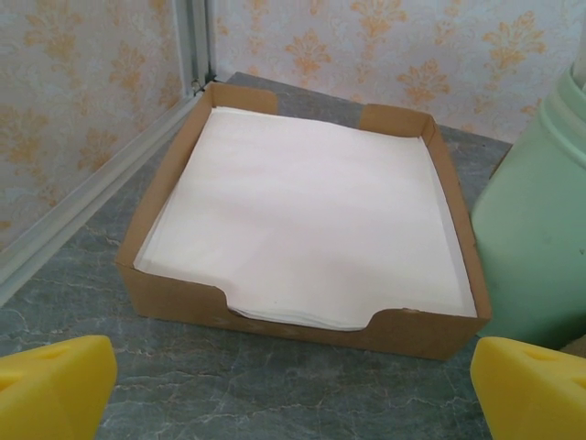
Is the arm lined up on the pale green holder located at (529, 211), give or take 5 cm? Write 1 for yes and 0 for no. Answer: 0
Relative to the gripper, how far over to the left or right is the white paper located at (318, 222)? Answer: 1.7 cm to the right
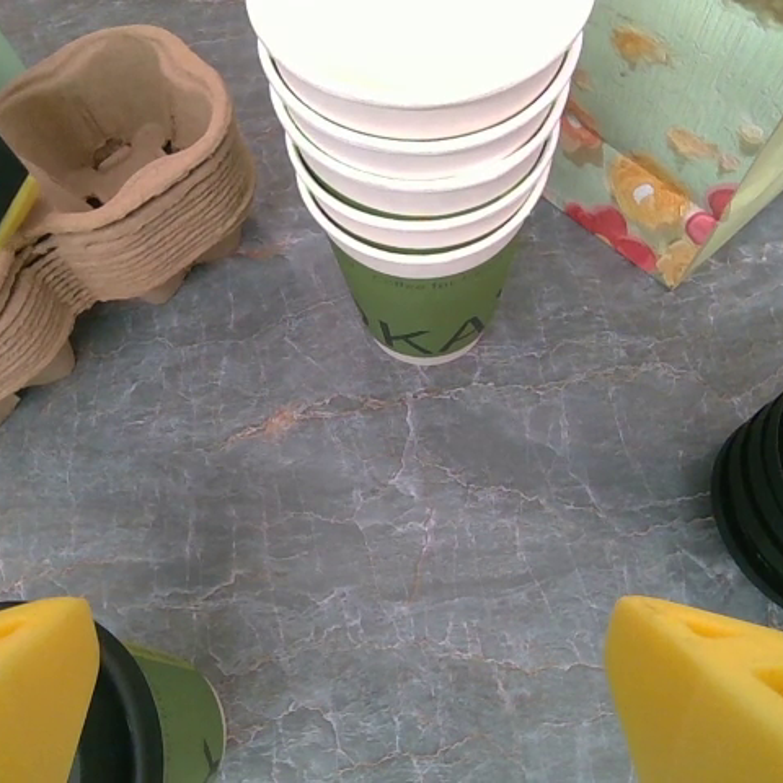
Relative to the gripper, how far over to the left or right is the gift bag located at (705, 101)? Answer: 12.7 cm to the right
